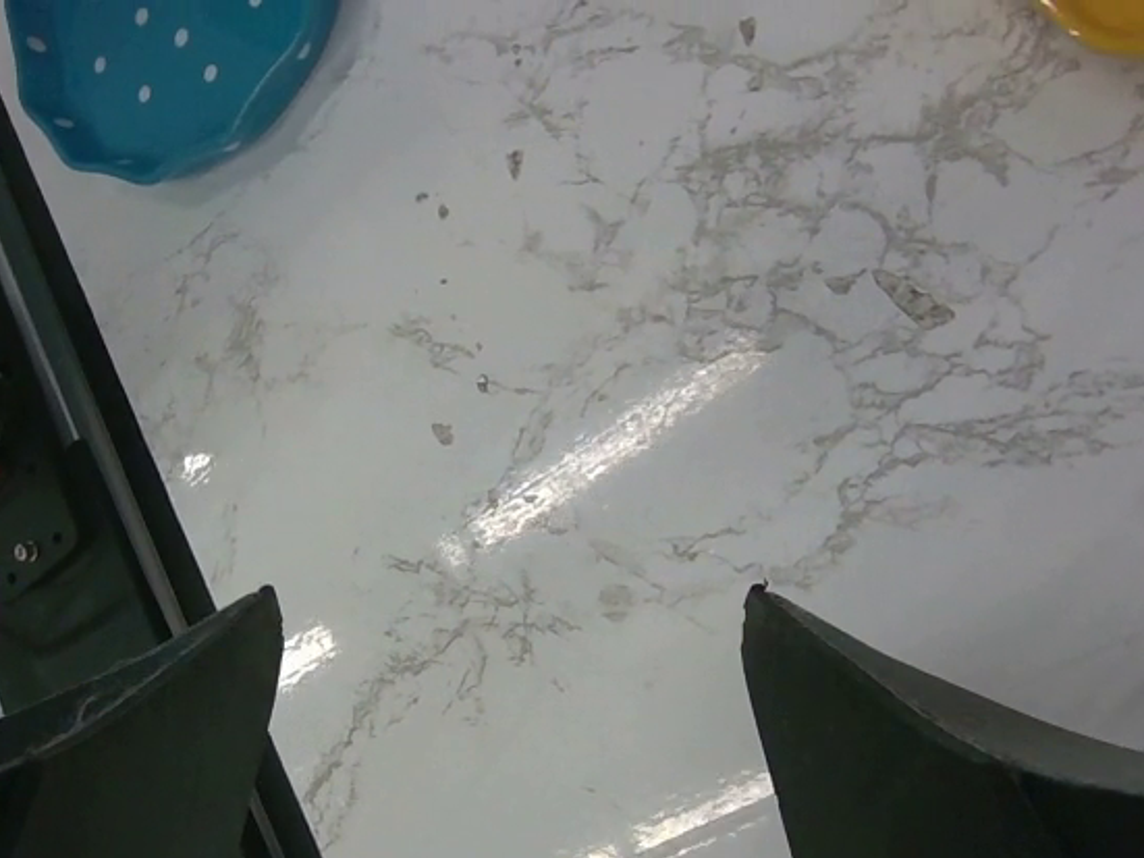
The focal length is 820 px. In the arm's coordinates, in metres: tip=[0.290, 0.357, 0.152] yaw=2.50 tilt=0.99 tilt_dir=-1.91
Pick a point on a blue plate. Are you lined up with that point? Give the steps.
Blue plate: pixel (148, 92)
Spot straight below the gripper: (679, 582)
Offset right in the picture ~ -0.241 m
Offset up in the picture ~ 0.223 m
Picture right, in the arm's axes = (cos(yaw), sin(yaw)) = (cos(2.50), sin(2.50)) = (-0.801, 0.598)
Picture up, in the arm's axes = (-sin(yaw), cos(yaw)) = (-0.598, -0.801)
Move = offset right * picture right + offset up * picture up = -0.241 * (-0.801, 0.598) + 0.223 * (-0.598, -0.801) = (0.060, -0.323) m
Goal = tip + move = (0.290, 0.357) + (0.060, -0.323) = (0.350, 0.034) m
Distance to move = sqrt(0.060**2 + (-0.323)**2) = 0.329 m
Lined up (within 0.02 m)? 0.329 >= 0.02, so no
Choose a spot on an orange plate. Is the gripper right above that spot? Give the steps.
Orange plate: pixel (1122, 36)
Spot straight below the gripper: (679, 582)
Offset right in the picture ~ 0.122 m
Offset up in the picture ~ 0.141 m
Picture right, in the arm's axes = (cos(yaw), sin(yaw)) = (cos(2.50), sin(2.50)) = (-0.801, 0.598)
Picture up, in the arm's axes = (-sin(yaw), cos(yaw)) = (-0.598, -0.801)
Move = offset right * picture right + offset up * picture up = 0.122 * (-0.801, 0.598) + 0.141 * (-0.598, -0.801) = (-0.182, -0.040) m
Goal = tip + move = (0.290, 0.357) + (-0.182, -0.040) = (0.108, 0.317) m
Distance to move = sqrt((-0.182)**2 + (-0.040)**2) = 0.186 m
Lined up (within 0.02 m)? 0.186 >= 0.02, so no
